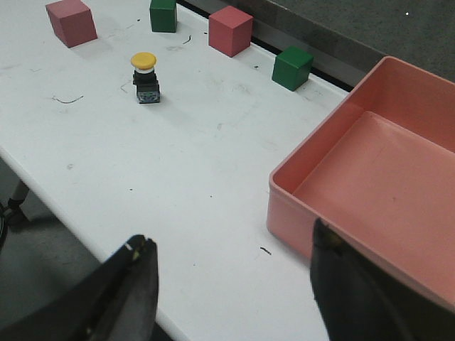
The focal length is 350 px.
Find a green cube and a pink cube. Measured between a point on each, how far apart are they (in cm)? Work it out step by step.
Green cube: at (293, 63), depth ≈ 58.9 cm
Pink cube: at (229, 24), depth ≈ 63.4 cm
Gap in the image plane ≈ 13.4 cm
Depth gap = 63.4 - 58.9 = 4.5 cm
Distance = sqrt(gap in the image plane^2 + depth gap^2) = sqrt(13.4^2 + 4.5^2) = 14.1 cm
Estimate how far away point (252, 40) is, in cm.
71.1
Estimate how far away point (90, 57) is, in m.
0.648
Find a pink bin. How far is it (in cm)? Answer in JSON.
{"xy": [373, 172], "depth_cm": 50.7}
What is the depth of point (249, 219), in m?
0.450
